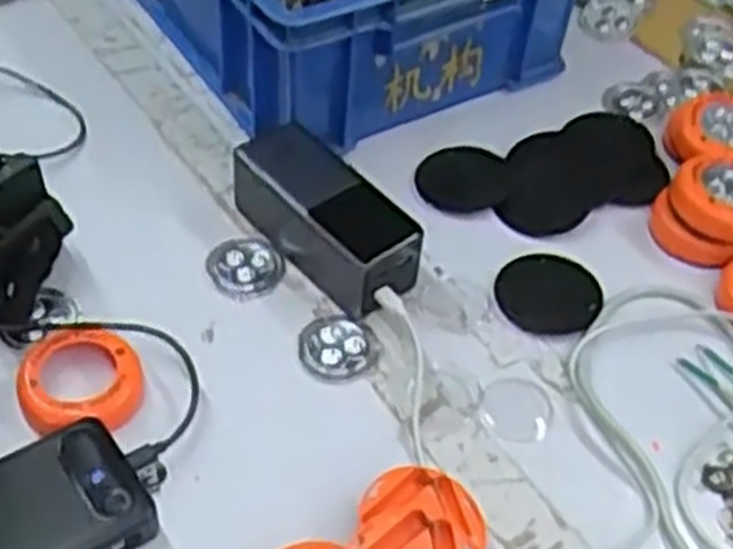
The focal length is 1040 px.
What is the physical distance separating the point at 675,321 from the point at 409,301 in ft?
0.543

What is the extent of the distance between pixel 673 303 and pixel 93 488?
0.369 m

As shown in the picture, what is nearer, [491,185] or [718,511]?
[718,511]

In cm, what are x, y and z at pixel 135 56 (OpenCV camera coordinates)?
(-18.1, -17.1, 81.7)

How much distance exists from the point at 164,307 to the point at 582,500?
274 mm

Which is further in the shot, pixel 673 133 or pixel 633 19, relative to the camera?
pixel 633 19

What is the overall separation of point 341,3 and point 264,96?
11.2 cm

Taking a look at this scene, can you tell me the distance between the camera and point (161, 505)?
0.546m

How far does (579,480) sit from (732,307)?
17.2 centimetres

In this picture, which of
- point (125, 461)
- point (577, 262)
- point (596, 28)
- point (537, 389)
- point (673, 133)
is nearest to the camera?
point (125, 461)

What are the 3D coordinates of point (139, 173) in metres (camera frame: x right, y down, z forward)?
(-0.159, -0.071, 0.732)

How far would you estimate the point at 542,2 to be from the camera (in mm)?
773

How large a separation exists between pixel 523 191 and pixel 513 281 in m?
0.088

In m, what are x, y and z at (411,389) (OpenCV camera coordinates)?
(0.026, 0.066, 0.601)

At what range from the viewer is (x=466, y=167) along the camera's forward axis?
738 millimetres

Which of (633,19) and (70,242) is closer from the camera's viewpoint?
(70,242)

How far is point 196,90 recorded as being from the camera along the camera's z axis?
0.797 meters

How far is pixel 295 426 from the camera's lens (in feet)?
1.921

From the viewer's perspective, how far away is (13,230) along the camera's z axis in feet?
1.999

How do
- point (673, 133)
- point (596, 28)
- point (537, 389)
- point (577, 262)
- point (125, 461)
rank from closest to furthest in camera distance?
point (125, 461), point (537, 389), point (577, 262), point (673, 133), point (596, 28)

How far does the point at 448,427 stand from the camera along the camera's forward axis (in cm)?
58.8

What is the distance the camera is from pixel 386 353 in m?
0.621

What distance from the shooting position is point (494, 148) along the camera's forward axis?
746 mm
